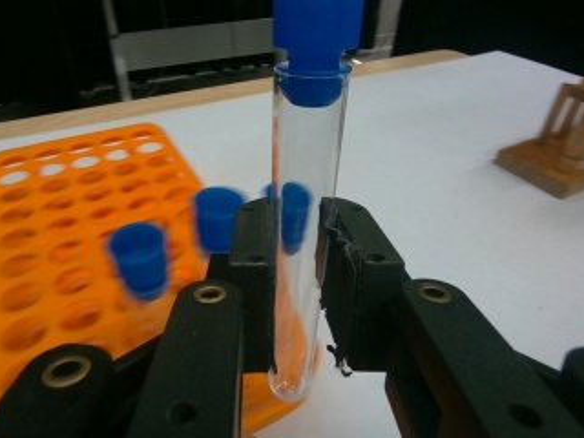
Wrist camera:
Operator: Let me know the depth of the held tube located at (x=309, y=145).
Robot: 70 mm
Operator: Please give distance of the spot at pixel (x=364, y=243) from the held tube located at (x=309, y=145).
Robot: 24 mm
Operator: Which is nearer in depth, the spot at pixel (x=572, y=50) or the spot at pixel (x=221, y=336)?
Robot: the spot at pixel (x=221, y=336)
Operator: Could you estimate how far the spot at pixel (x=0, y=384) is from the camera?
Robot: 136 mm
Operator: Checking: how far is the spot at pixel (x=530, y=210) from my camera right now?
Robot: 332 mm
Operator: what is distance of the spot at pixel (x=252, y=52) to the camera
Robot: 1841 mm
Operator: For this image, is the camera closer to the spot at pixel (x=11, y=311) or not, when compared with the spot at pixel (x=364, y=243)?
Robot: no
